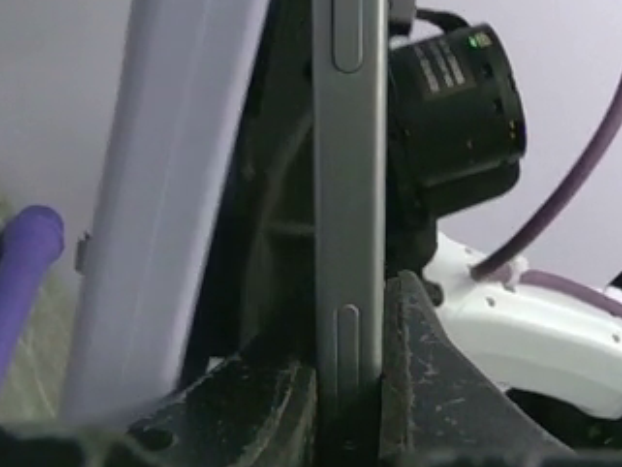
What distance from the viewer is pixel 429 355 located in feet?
0.328

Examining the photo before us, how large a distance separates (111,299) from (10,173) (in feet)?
2.457

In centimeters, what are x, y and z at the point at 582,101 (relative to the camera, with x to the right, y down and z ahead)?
(26.0, -12.6, 77.4)

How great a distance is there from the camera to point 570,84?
2.521 ft

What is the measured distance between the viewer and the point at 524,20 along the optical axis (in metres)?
0.749

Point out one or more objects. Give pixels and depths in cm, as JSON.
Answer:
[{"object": "phone", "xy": [351, 103], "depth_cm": 9.4}]

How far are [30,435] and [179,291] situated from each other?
5.7cm

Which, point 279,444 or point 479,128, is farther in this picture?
point 479,128

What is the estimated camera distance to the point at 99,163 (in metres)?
0.803

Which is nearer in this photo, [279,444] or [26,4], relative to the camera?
[279,444]

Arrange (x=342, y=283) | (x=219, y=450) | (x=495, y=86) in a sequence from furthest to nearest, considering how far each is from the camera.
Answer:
(x=495, y=86) → (x=342, y=283) → (x=219, y=450)

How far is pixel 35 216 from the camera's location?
0.732 m

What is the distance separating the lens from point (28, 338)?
711 mm

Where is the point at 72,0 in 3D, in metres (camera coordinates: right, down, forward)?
(-0.209, -0.207, 0.755)

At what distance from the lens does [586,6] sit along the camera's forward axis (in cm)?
74.3

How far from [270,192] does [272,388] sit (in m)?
0.083

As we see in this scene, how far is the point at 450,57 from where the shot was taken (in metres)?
0.299

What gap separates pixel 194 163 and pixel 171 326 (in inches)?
0.71
